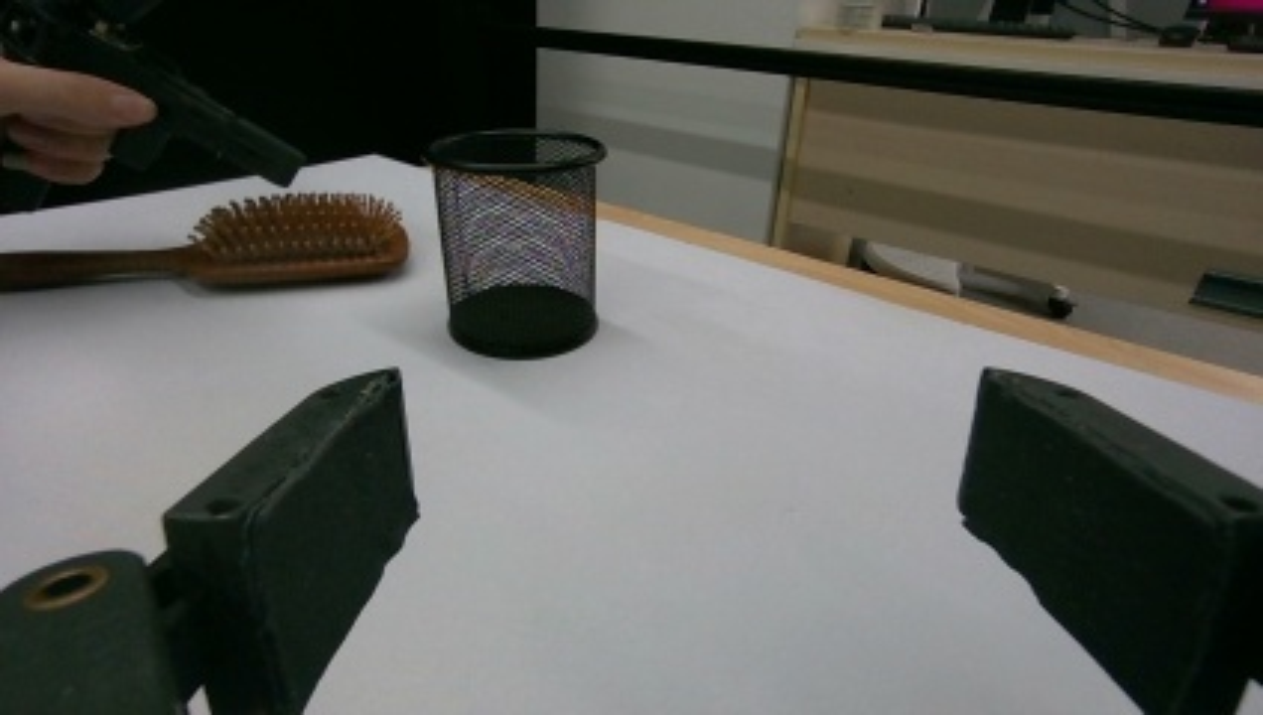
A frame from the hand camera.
Switching this landscape shot to portrait by rotating it 90 degrees to the right, is the cup above or below the hairbrush? -> below
To crop this photo so the hairbrush is cut out but the cup stays in, which side should be trimmed: left or right? -> left
